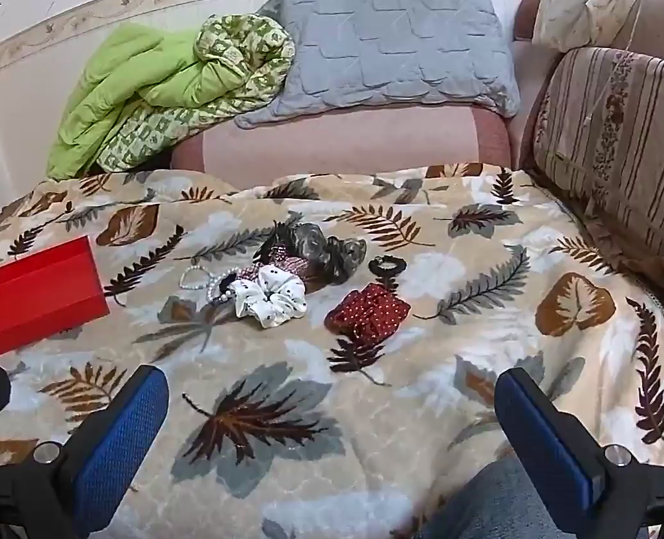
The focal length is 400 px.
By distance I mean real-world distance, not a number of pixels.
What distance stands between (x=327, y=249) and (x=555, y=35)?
2.306 feet

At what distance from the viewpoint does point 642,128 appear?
456mm

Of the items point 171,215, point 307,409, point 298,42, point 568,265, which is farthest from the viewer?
point 298,42

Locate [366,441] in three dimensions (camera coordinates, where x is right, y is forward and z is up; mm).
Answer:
(30, 321, -150)

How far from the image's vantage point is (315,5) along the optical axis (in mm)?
787

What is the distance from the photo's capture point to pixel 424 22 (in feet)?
2.59

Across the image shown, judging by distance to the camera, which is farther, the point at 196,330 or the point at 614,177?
the point at 614,177

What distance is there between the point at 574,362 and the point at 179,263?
0.57 metres

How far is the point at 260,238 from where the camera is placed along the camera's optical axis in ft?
2.15

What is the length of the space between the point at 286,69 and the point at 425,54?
322 mm

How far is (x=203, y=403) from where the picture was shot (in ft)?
1.15

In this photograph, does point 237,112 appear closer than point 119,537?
No

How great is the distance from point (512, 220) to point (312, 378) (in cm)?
47.4

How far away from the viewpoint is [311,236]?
0.55 m

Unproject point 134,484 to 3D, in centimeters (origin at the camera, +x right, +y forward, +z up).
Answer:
(-17.2, 27.7, -19.0)

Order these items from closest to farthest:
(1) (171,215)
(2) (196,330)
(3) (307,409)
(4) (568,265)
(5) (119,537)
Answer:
1. (5) (119,537)
2. (3) (307,409)
3. (2) (196,330)
4. (4) (568,265)
5. (1) (171,215)

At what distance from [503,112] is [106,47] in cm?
106.9

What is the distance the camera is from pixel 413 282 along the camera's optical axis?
1.750ft

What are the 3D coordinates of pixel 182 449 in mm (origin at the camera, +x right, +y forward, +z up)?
(-133, 309, -162)

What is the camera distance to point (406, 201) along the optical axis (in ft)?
2.47

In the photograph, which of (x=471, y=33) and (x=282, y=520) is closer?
(x=282, y=520)

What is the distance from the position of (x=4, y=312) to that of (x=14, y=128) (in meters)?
0.96

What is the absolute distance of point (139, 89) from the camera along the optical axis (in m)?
0.80
